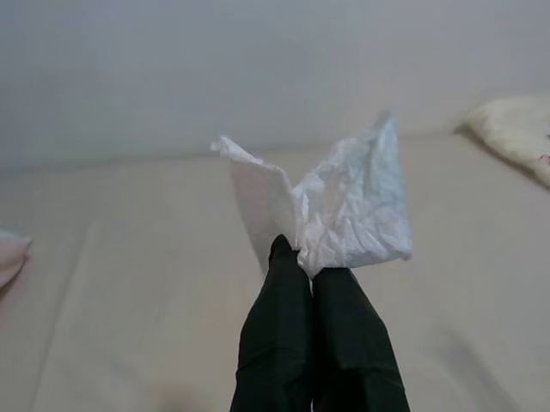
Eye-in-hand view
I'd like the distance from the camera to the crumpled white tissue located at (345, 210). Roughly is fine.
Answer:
8 cm.
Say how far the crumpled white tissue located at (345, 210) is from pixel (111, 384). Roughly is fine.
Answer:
44 cm.
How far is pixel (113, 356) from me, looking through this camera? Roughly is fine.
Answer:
44 cm.
